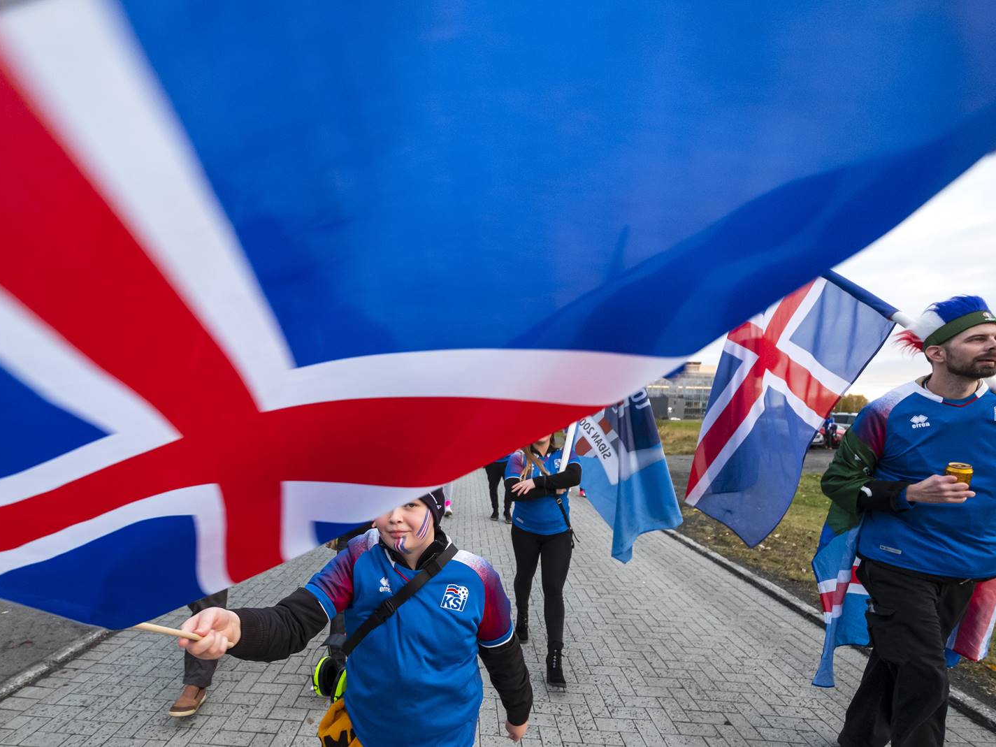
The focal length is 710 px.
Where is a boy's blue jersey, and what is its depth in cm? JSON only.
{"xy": [415, 644], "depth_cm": 160.6}
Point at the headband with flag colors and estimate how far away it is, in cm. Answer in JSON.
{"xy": [946, 321], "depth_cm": 202.5}
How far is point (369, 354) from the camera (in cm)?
105.5
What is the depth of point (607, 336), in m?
1.050
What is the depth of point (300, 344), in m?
1.047
